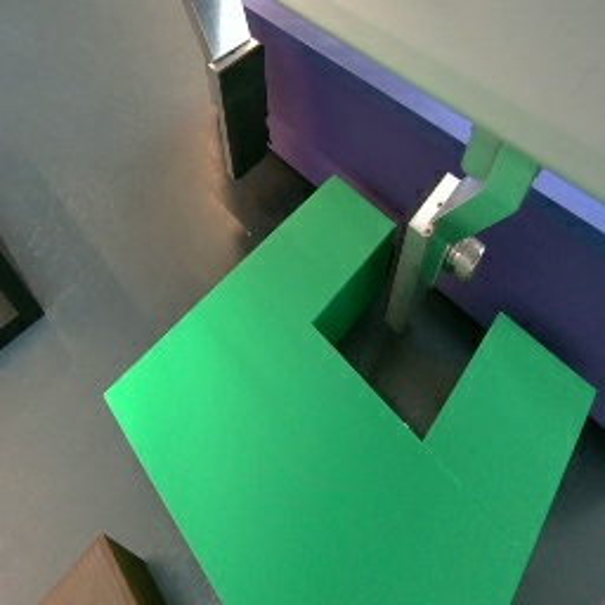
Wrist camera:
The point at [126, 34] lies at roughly 0.256m from the camera.
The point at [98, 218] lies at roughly 0.176m from the camera.
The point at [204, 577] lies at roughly 0.109m from the camera.
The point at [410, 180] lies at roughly 0.137m from the camera.
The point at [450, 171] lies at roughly 0.124m from the camera.
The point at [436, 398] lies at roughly 0.135m from the camera.
